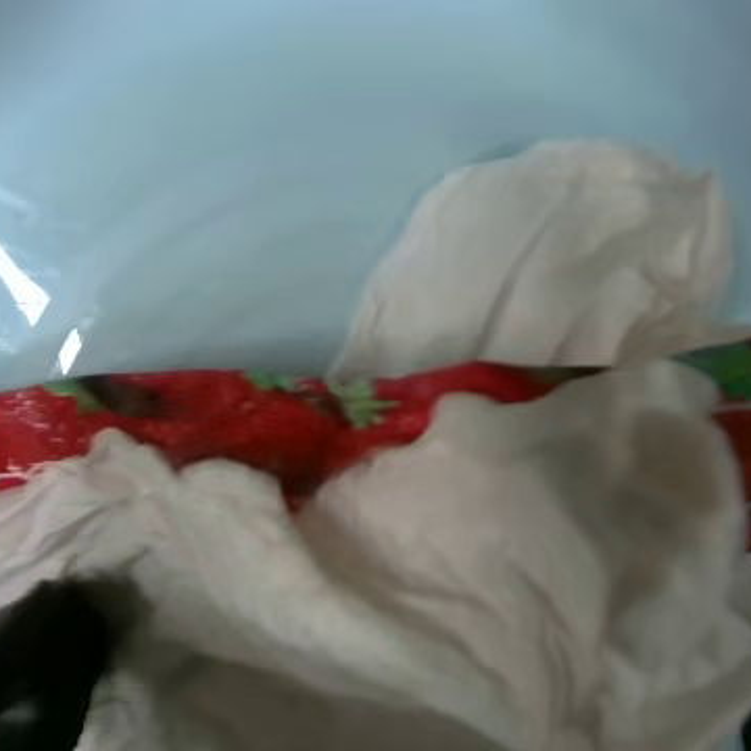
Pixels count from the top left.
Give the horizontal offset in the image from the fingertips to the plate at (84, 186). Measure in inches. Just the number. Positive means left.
+1.8
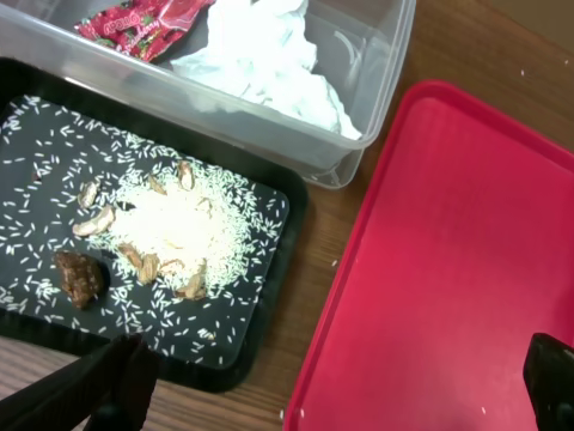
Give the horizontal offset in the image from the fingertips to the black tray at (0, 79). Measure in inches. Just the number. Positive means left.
+10.6
